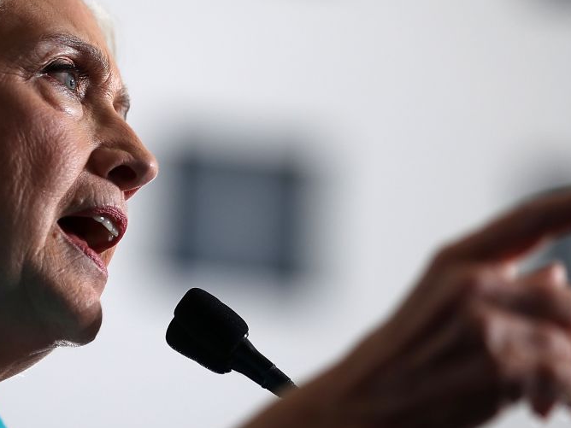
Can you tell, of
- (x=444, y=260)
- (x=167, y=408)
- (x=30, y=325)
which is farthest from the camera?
(x=167, y=408)

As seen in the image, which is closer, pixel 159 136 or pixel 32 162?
pixel 32 162

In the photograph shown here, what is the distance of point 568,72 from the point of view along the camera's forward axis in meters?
19.0

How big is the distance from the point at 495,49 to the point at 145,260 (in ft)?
10.1

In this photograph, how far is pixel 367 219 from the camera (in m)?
18.2

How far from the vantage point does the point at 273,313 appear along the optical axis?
17.3m

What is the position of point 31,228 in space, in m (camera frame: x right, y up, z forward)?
(-0.25, -0.01, 2.98)

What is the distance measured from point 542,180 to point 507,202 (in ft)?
0.84

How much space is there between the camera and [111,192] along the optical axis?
3181mm

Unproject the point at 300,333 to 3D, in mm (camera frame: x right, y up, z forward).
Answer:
(85, -680, 17519)

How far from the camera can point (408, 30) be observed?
18.4 m

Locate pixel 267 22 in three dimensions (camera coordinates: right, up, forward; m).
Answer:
(-0.10, 1.11, 17.89)

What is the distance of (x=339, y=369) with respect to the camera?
75.1 inches

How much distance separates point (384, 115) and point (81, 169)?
599 inches

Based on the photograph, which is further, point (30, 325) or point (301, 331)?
point (301, 331)

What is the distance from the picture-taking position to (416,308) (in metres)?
1.87

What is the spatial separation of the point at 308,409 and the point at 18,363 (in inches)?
50.9

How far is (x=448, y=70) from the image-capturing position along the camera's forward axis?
18584 millimetres

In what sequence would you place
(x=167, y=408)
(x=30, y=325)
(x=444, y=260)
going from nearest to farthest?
(x=444, y=260) < (x=30, y=325) < (x=167, y=408)

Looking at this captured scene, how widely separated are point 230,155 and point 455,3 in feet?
6.72

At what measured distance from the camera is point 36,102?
3097mm

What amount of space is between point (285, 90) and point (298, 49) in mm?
295
